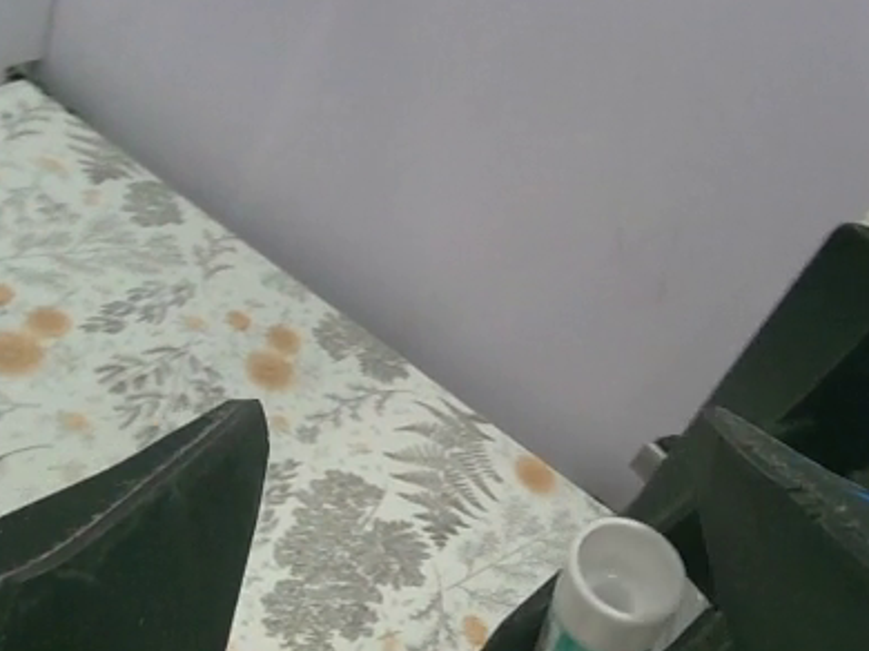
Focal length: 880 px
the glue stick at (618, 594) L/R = right
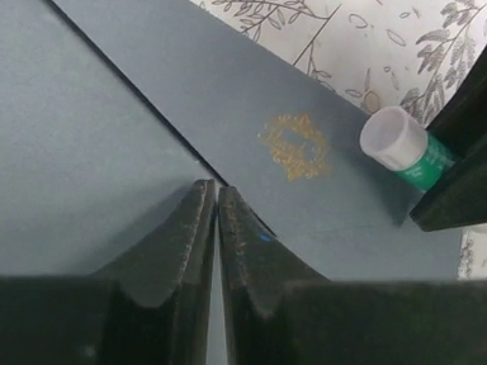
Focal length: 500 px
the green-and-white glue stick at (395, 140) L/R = right
